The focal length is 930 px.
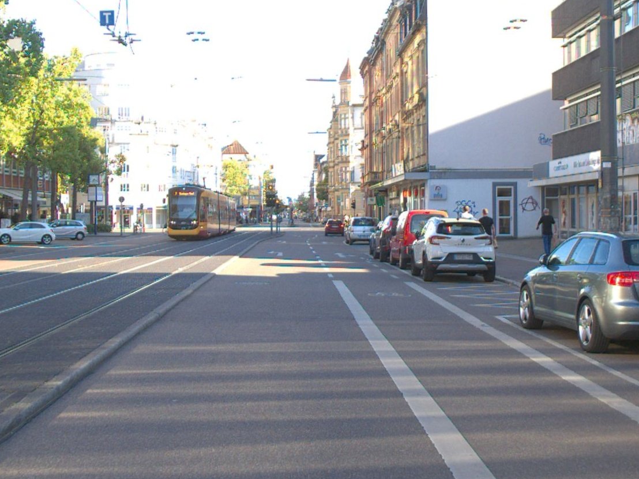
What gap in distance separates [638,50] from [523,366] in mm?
28622

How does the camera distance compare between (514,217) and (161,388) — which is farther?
(514,217)

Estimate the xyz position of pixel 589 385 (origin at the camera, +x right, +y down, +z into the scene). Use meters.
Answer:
(2.57, 1.33, 8.89)

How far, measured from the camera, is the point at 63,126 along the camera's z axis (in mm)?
75963

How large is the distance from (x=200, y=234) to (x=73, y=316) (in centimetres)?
4648

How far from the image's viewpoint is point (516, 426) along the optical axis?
7064mm

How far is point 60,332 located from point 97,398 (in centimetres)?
424

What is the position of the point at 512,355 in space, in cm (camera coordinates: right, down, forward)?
(222, 128, 1073)

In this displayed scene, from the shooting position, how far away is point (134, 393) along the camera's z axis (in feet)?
26.8

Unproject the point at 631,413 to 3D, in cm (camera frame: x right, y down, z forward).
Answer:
(253, 134, 756)

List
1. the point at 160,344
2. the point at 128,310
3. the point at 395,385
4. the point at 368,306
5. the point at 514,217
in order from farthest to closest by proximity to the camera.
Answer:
1. the point at 514,217
2. the point at 368,306
3. the point at 128,310
4. the point at 160,344
5. the point at 395,385

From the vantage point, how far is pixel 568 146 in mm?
44637

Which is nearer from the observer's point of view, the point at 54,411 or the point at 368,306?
the point at 54,411

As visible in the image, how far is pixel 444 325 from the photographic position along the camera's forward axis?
13989 millimetres

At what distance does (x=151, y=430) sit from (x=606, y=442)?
3229mm

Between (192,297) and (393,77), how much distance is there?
189ft

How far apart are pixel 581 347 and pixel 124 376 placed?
5708 millimetres

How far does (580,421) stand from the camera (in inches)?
286

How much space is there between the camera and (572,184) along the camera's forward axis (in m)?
43.5

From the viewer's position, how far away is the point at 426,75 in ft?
178

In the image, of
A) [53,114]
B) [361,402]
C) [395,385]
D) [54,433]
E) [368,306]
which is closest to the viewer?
[54,433]

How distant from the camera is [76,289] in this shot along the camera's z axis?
19.4 m

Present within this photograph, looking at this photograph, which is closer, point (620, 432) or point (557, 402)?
point (620, 432)
